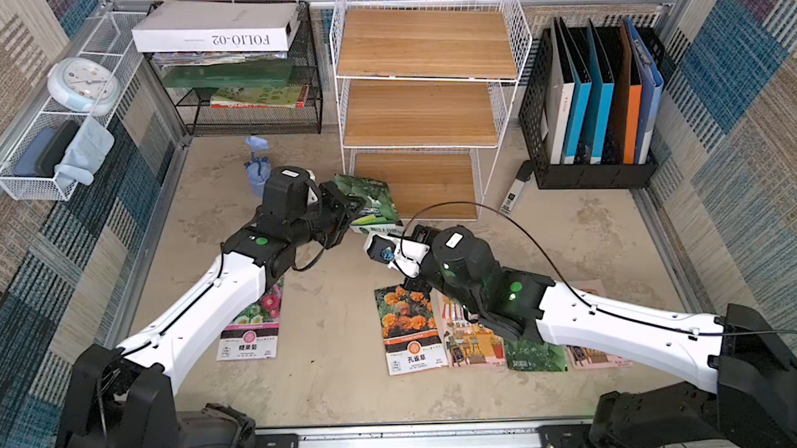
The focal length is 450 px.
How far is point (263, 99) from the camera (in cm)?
101.2
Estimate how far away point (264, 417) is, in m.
0.795
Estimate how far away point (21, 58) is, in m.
0.729
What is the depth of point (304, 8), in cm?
94.6
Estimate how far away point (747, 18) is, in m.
0.817
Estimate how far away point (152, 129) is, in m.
1.141
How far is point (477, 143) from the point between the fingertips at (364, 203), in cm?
24.1
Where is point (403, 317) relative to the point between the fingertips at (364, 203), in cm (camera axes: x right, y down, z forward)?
7.5, 23.0, 7.4
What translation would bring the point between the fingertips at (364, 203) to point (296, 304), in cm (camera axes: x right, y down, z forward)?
-14.3, 21.3, 10.3
